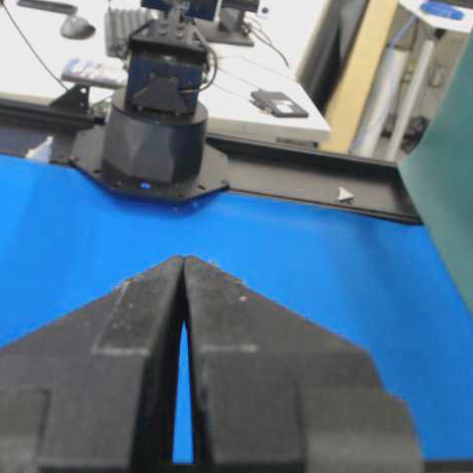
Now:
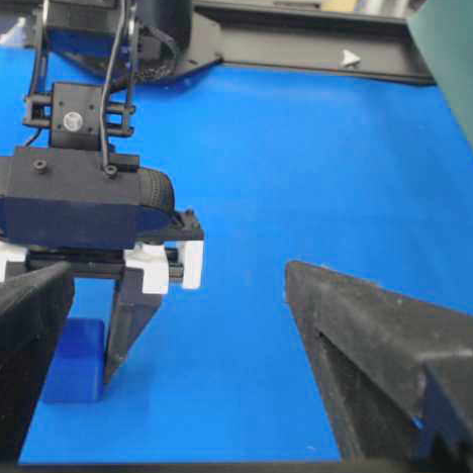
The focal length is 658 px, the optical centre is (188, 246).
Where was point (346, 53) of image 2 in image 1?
[340, 189]
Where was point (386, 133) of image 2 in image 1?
[375, 265]
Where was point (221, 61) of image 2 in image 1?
[227, 188]
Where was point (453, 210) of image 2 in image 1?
[435, 341]
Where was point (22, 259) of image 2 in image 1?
hidden
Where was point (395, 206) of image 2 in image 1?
[382, 333]
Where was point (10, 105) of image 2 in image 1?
[32, 213]
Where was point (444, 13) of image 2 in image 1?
[430, 162]
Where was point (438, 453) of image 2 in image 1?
on the gripper
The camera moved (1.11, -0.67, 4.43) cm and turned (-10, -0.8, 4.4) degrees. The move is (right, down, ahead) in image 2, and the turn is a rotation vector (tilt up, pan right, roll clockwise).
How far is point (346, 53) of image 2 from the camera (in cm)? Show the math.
In image 1: (340, 189)
Lens distortion: small
Corrected for the turn = (340, 189) rotated by (10, 0.8, -4.4) degrees = (345, 58)
Parallax in y = 58 - 53 = 5 px, too small to triangulate
Estimated depth ≈ 79.6 cm
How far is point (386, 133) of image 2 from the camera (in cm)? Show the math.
In image 1: (375, 265)
Lens distortion: small
Corrected for the turn = (375, 265) rotated by (10, 0.8, -4.4) degrees = (384, 134)
Parallax in x = 384 - 386 = -2 px, too small to triangulate
Estimated depth ≈ 68.7 cm
